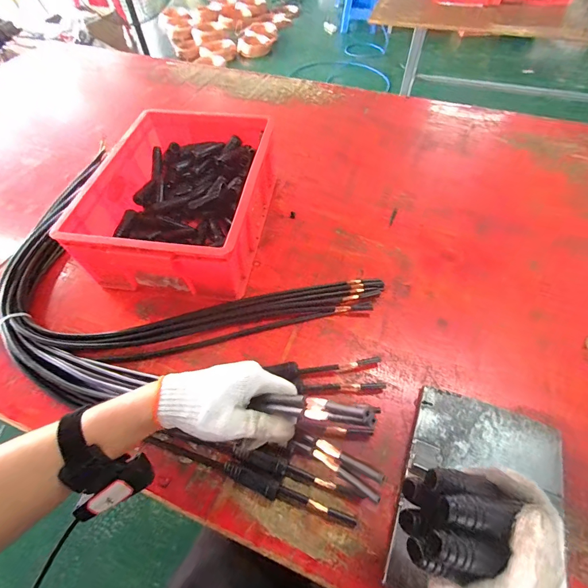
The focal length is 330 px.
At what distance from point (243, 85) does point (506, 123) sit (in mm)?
805

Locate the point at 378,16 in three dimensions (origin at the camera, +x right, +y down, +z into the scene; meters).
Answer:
(0.362, -1.195, 1.411)

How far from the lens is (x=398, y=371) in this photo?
536 millimetres

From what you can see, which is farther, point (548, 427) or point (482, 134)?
point (482, 134)

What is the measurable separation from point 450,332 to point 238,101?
876 millimetres

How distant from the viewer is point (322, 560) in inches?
15.83

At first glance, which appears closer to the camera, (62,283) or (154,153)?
(62,283)

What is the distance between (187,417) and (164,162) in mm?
655

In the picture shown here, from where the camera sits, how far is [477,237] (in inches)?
27.30

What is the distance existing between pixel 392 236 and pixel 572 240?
37.3 centimetres

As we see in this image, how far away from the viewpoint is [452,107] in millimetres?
975

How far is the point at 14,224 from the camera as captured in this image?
0.773m

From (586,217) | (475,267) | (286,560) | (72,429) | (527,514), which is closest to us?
(527,514)

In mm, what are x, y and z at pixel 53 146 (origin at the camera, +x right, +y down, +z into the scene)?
(-638, -391, 871)

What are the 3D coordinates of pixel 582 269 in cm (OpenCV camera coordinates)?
(56.6, -4.9, 64.3)

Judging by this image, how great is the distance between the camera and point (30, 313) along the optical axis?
0.600 meters

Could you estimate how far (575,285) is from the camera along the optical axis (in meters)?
0.621

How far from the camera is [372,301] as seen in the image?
601 mm

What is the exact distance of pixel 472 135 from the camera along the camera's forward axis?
903 mm

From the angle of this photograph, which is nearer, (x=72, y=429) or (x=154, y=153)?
(x=72, y=429)

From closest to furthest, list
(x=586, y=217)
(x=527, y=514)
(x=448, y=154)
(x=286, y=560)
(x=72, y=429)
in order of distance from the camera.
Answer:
(x=527, y=514) < (x=72, y=429) < (x=286, y=560) < (x=586, y=217) < (x=448, y=154)

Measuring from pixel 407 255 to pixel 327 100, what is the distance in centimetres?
63.6

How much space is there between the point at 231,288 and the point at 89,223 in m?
0.293
